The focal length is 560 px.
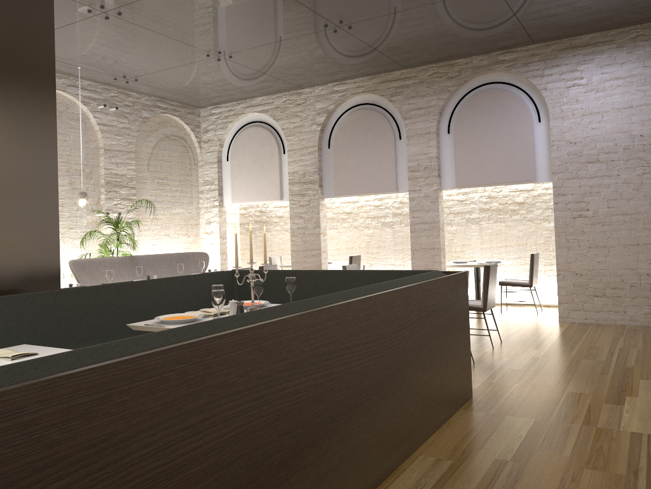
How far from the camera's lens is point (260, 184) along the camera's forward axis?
34.2 feet

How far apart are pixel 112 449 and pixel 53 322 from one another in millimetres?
2533

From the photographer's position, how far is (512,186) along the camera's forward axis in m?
9.49

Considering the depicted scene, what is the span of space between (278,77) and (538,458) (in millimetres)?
7224

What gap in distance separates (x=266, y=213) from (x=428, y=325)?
8713 mm

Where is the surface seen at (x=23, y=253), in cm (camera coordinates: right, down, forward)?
(-217, 24, 406)

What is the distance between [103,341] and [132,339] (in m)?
2.50

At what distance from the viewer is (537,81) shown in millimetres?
7878

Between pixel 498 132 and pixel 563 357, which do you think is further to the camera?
pixel 498 132

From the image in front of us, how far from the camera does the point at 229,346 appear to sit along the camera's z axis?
6.40ft

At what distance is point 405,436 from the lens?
324cm

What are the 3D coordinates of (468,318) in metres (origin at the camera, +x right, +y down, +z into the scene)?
(1.11, 0.76, 4.39)

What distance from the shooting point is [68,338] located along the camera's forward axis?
382cm

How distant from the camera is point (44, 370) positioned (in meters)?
1.50

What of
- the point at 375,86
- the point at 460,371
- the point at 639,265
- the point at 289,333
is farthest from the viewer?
the point at 375,86

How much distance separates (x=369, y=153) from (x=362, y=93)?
99 centimetres

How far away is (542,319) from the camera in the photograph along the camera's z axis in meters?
7.97

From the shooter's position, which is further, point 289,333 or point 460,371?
point 460,371

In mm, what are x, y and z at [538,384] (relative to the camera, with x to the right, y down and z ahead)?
(1777, 1359, 4693)

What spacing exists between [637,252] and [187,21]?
6.30m

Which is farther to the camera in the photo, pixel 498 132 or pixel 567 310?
pixel 498 132

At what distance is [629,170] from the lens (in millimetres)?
7298

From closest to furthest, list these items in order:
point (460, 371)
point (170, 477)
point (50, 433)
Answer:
point (50, 433) < point (170, 477) < point (460, 371)
